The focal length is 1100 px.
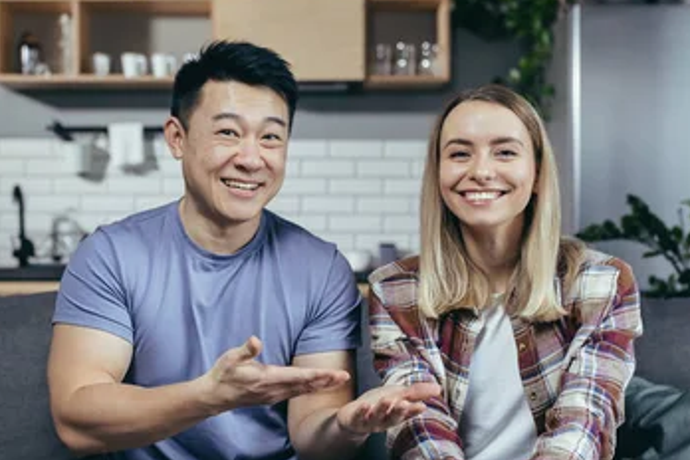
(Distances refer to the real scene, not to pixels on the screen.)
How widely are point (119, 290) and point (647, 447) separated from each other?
3.28ft

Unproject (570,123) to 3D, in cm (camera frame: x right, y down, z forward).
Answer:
(86, -41, 435)

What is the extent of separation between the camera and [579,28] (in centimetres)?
430

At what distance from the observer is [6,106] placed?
4.99 meters

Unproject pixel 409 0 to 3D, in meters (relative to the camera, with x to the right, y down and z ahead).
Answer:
(0.28, -0.99, 4.86)

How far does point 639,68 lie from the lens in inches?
171

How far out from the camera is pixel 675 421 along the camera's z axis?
205 centimetres

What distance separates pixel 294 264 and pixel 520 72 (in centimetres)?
313

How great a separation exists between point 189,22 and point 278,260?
3.34m

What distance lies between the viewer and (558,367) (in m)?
1.84

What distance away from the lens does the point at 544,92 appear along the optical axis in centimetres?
472

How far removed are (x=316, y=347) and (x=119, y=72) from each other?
3440 millimetres

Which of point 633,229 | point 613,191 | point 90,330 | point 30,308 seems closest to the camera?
point 90,330

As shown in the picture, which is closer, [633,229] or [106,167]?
[633,229]

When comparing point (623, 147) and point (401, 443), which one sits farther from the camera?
point (623, 147)

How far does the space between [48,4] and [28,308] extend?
282 cm

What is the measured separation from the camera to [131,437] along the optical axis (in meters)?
1.61

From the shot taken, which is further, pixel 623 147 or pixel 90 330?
pixel 623 147

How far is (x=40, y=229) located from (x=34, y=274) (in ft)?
2.57

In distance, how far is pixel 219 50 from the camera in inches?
73.0

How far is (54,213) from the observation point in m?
4.96

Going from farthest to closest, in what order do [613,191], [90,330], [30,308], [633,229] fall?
[613,191]
[633,229]
[30,308]
[90,330]

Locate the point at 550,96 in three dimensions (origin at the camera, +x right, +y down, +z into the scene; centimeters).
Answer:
(85, -55, 469)
